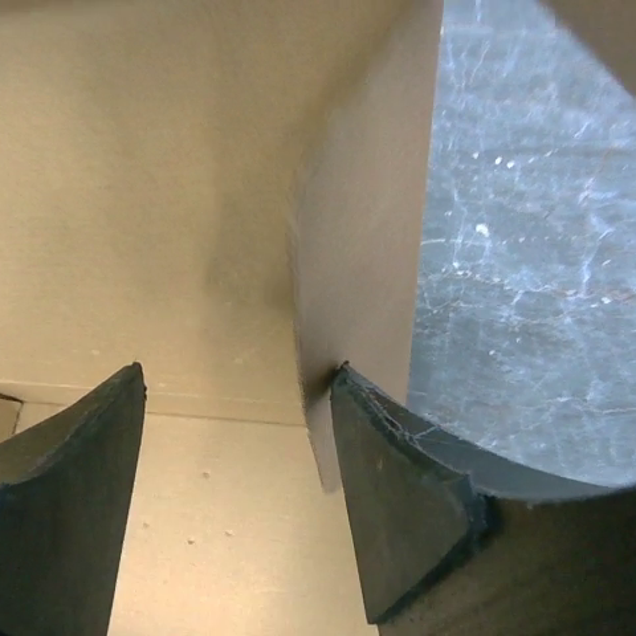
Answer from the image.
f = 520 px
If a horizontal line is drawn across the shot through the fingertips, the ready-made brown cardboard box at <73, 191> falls above it.
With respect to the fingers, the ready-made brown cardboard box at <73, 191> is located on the left.
